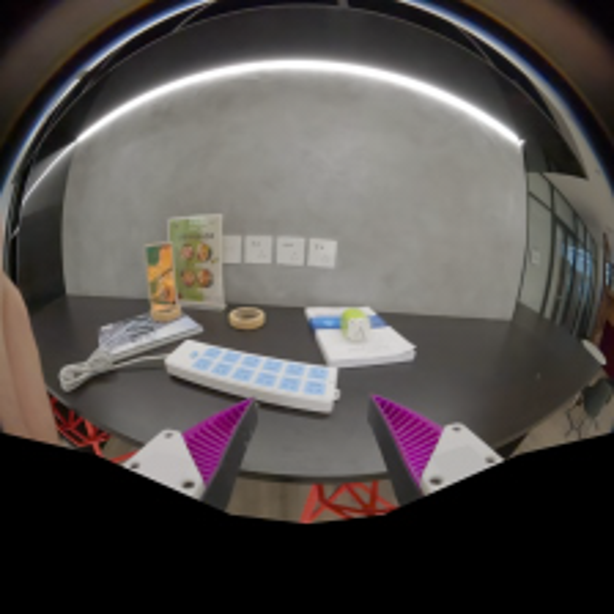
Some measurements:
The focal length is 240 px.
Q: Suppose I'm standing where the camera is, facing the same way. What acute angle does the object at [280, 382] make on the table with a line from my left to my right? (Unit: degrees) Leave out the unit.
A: 10
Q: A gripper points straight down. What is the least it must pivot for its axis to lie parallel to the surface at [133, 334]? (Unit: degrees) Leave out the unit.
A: 89
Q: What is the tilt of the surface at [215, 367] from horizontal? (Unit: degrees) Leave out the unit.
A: 1
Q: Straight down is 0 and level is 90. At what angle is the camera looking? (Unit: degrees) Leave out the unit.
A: 70
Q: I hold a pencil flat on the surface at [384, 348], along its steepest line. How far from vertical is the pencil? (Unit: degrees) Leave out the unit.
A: 87
